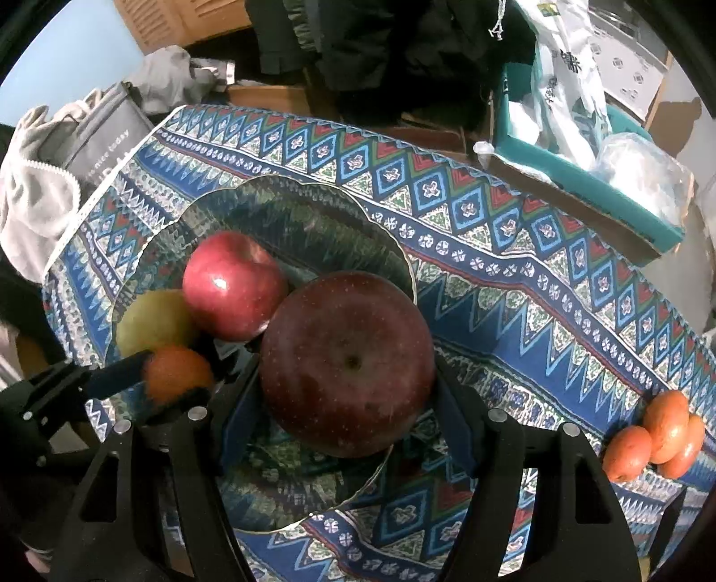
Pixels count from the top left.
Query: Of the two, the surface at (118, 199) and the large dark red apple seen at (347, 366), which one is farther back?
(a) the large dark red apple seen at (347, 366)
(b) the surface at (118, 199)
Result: b
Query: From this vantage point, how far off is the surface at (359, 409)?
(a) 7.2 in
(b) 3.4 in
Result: b
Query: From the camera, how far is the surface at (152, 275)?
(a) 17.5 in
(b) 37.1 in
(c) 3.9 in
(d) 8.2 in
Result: d
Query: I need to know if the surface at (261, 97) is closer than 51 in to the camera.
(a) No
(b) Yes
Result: b
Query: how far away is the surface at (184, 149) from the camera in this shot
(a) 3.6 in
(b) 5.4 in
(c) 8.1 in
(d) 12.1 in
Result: d
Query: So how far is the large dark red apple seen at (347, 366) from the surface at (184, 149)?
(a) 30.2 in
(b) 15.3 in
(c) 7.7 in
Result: b
